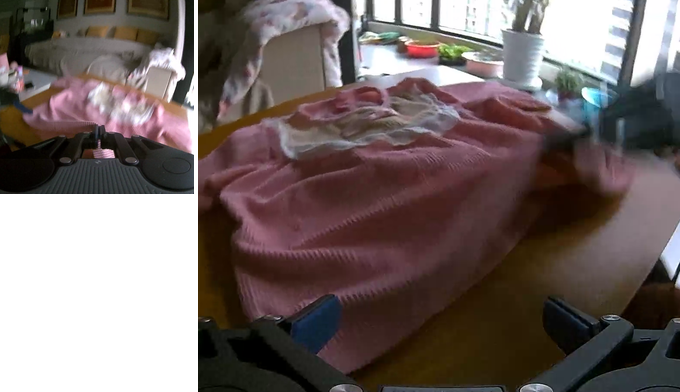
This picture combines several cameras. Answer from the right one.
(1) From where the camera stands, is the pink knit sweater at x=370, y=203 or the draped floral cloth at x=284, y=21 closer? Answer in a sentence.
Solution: The pink knit sweater is closer.
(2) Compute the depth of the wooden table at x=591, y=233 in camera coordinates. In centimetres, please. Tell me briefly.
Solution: About 25.9 cm from the camera.
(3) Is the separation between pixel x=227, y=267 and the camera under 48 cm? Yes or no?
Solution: yes
